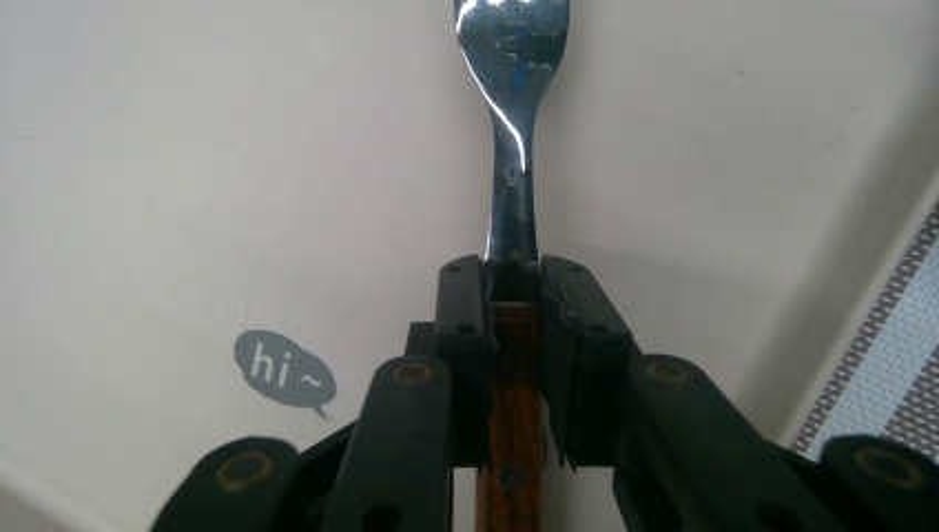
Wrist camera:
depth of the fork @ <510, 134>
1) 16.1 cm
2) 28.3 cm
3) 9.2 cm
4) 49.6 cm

3)

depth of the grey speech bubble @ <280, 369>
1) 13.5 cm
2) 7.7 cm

1)

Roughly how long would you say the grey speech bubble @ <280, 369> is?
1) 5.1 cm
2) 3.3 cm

2)

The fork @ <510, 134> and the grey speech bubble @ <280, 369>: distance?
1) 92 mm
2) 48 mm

1)

